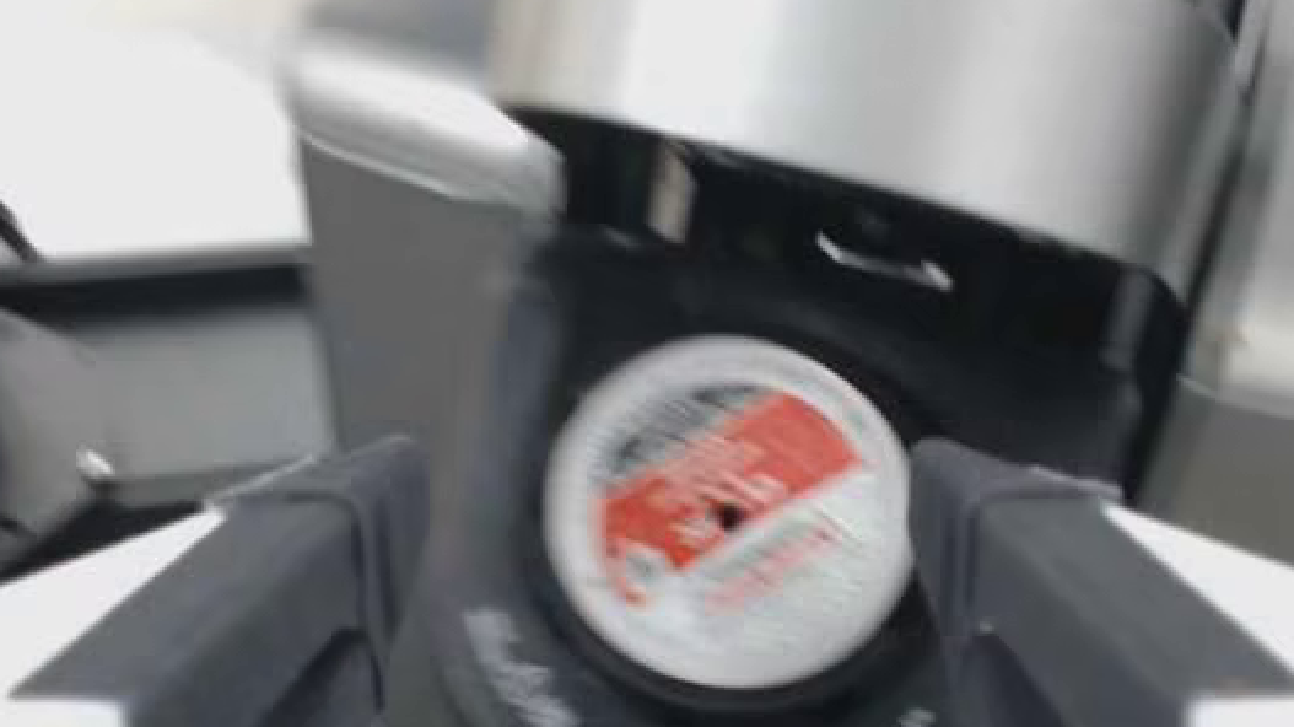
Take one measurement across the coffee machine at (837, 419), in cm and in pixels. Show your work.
True size ≈ 16.8 cm
Edge pixels: (340, 419), (1165, 419)
Size in pixels = 1165 − 340 = 825 px
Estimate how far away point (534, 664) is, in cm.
23.5
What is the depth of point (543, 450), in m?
0.234
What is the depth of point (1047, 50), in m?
0.190
